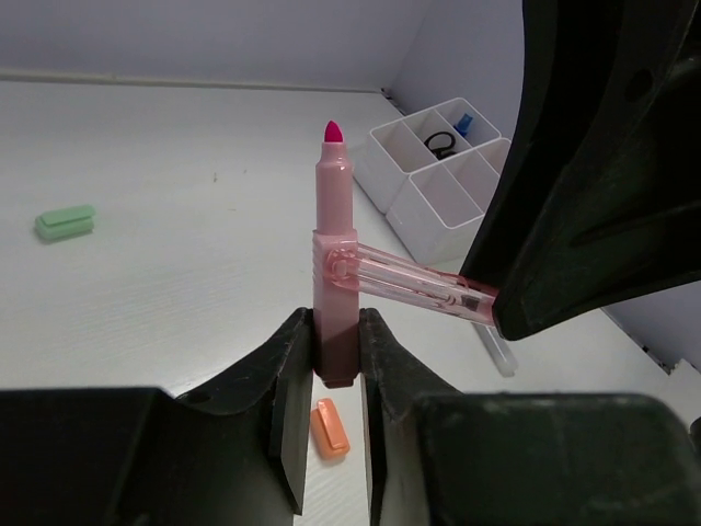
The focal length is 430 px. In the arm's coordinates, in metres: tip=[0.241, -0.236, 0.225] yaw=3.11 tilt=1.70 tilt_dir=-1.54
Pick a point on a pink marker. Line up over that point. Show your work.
Pink marker: at (336, 306)
Spot straight below the gripper: (336, 315)
Offset right in the picture ≈ -0.008 m
Offset up in the picture ≈ -0.014 m, after correcting for the viewing angle (in raw pixels, the point is above the landing spot)
Picture right, in the arm's axes = (cos(yaw), sin(yaw)) = (cos(3.11), sin(3.11)) = (-1.000, 0.032)
Picture up, in the arm's axes = (-sin(yaw), cos(yaw)) = (-0.032, -1.000)
Move = offset right · picture right + offset up · picture up = -0.008 · (-1.000, 0.032) + (-0.014) · (-0.032, -1.000) = (0.008, 0.014) m
New position = tip + move = (0.241, -0.236) + (0.008, 0.014) = (0.249, -0.222) m
Length of the move = √(0.008² + 0.014²) = 0.016 m
Lined up to begin with (within 0.02 m)? 0.016 < 0.02, so yes
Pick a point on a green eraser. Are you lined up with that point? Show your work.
Green eraser: at (67, 221)
Spot straight below the gripper: (336, 315)
Offset right in the picture ≈ -0.182 m
Offset up in the picture ≈ 0.195 m
Picture right, in the arm's axes = (cos(yaw), sin(yaw)) = (cos(3.11), sin(3.11)) = (-1.000, 0.032)
Picture up, in the arm's axes = (-sin(yaw), cos(yaw)) = (-0.032, -1.000)
Move = offset right · picture right + offset up · picture up = -0.182 · (-1.000, 0.032) + 0.195 · (-0.032, -1.000) = (0.176, -0.201) m
New position = tip + move = (0.241, -0.236) + (0.176, -0.201) = (0.417, -0.437) m
Length of the move = √(0.176² + (-0.201)²) = 0.267 m
Lined up (within 0.02 m)? 0.267 ≥ 0.02, so no
